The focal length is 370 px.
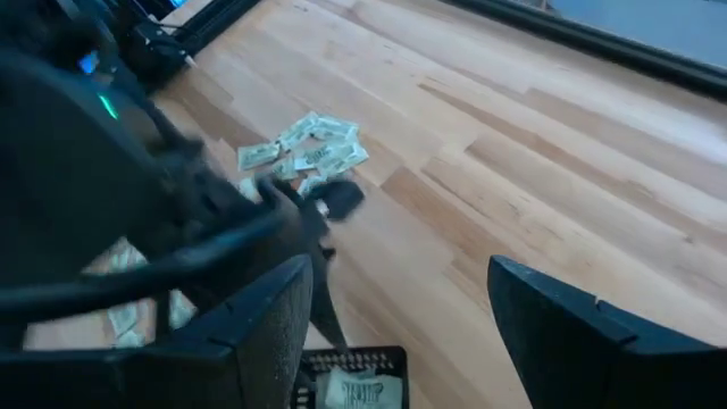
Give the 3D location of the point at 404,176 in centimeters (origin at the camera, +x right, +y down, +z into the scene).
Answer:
(3.8, -3.2, 41.8)

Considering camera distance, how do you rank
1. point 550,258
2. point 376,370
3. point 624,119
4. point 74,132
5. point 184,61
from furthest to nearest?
point 184,61, point 624,119, point 550,258, point 376,370, point 74,132

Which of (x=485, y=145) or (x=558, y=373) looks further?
(x=485, y=145)

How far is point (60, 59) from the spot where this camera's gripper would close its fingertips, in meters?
0.161

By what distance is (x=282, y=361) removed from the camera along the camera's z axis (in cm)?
8.1

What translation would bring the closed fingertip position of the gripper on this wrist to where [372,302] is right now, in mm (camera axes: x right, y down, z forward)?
(-9, 77, 255)

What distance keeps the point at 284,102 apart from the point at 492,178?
0.312 m

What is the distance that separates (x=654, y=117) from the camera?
368 mm

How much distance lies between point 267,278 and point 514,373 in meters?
0.286

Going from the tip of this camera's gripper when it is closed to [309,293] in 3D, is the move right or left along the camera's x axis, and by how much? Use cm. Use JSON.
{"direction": "left", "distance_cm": 2.7}

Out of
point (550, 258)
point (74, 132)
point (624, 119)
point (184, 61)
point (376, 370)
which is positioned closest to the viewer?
point (74, 132)

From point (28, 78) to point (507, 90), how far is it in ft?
1.408

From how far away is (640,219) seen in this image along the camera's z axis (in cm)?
32.9

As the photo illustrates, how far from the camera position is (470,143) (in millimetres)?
413

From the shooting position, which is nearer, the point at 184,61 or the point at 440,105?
the point at 440,105

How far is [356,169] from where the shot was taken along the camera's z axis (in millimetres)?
441

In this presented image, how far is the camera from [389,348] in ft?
0.937

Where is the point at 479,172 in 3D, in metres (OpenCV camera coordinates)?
(0.116, -0.035, 0.395)

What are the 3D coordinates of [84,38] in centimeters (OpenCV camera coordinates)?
(-11.8, -6.9, 15.1)

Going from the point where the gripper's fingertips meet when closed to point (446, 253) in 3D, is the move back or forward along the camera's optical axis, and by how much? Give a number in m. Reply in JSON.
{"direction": "forward", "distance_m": 0.256}

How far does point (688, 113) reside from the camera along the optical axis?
1.182 feet

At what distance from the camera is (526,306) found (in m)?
0.085

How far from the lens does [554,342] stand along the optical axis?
0.075 m

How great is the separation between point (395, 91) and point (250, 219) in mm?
358

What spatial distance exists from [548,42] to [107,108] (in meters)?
0.478

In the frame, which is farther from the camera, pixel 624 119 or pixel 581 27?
pixel 581 27

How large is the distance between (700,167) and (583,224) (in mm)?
116
